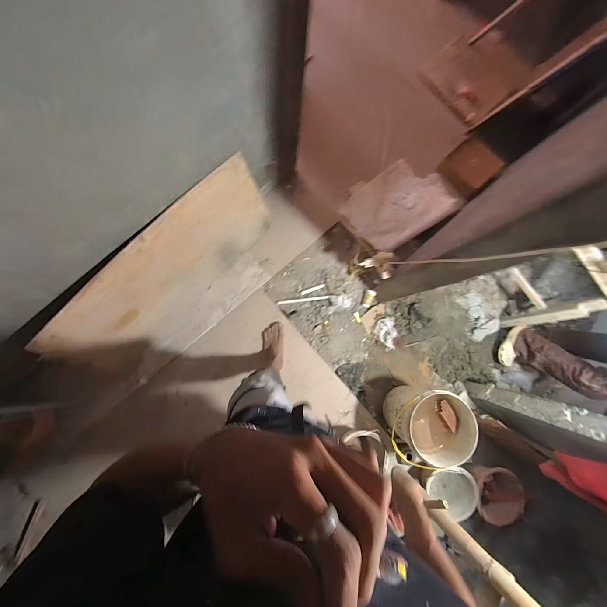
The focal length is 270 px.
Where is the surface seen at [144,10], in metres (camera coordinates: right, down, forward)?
(-0.318, -0.587, 0.532)

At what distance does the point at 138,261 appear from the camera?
1.05 m

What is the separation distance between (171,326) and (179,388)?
0.34 m

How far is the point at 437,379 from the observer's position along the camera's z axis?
1.56m

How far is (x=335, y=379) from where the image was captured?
143.1 centimetres

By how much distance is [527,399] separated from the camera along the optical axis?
119.9 cm

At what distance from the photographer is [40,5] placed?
46.8cm

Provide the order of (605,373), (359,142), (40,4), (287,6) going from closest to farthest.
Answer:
(40,4)
(287,6)
(605,373)
(359,142)

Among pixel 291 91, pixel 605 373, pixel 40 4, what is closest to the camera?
pixel 40 4

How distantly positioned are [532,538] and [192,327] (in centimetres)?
189.0

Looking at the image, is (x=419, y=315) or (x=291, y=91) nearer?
(x=291, y=91)

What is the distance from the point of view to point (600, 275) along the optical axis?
1.14 m

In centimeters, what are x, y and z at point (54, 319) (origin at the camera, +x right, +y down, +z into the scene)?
(-87.0, 5.4, 92.7)

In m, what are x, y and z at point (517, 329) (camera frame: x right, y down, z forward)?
(1.321, 0.158, 1.642)

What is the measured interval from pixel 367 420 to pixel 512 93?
6.909 ft

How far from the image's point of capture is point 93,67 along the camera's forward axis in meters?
0.58

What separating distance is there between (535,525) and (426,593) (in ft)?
5.18

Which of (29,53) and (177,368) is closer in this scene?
(29,53)

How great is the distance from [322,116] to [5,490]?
8.409ft

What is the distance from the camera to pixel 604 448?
884 mm

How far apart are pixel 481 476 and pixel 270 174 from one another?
1816 mm

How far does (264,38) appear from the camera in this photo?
72.7cm

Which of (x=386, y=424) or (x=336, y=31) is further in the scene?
(x=336, y=31)
